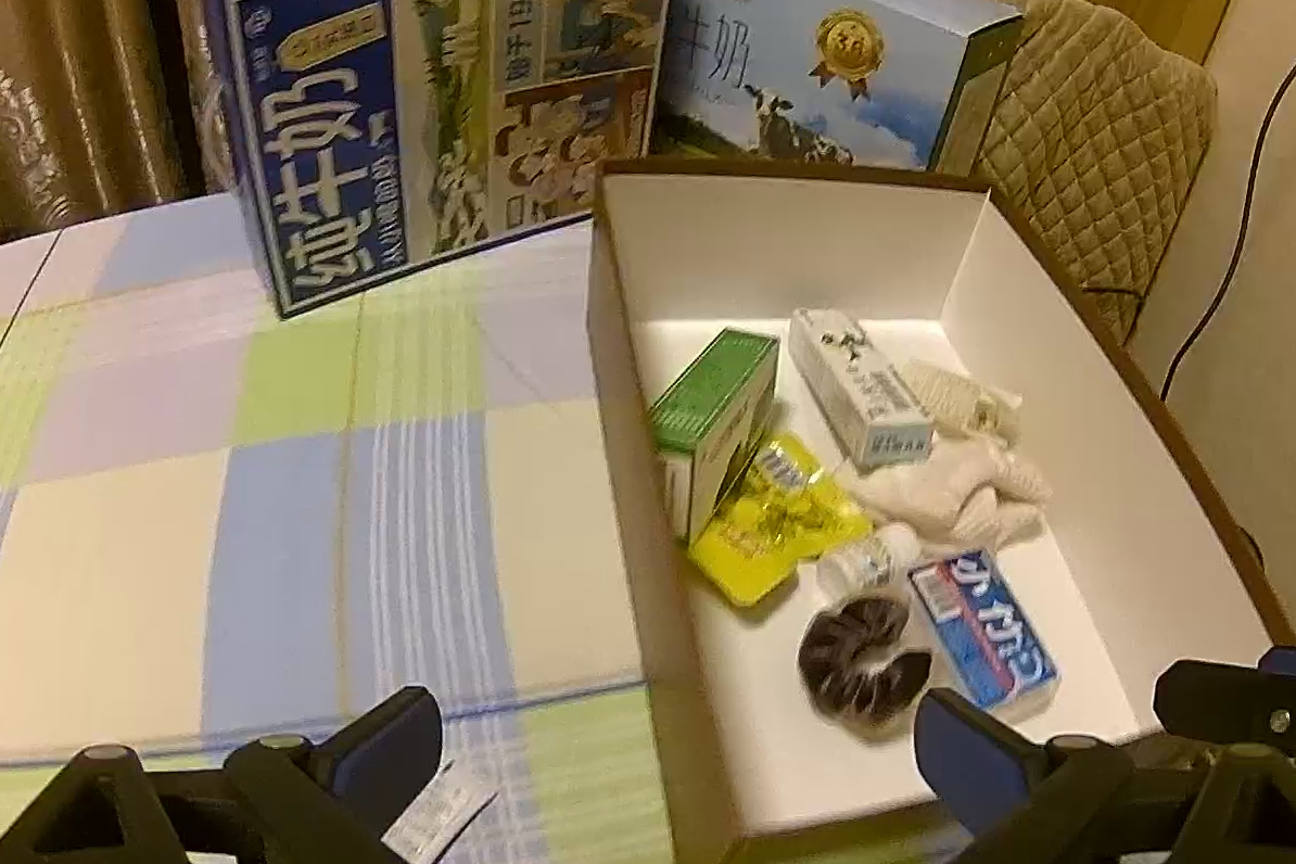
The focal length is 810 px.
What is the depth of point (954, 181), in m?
0.445
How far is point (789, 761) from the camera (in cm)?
33.7
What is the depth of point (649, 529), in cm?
30.3
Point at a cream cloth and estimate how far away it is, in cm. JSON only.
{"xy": [960, 484], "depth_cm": 37.7}
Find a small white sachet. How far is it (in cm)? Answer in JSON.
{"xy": [437, 817], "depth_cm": 30.1}
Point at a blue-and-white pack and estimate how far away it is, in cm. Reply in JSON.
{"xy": [982, 631], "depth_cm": 34.9}
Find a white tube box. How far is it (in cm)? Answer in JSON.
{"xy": [861, 399], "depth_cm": 40.5}
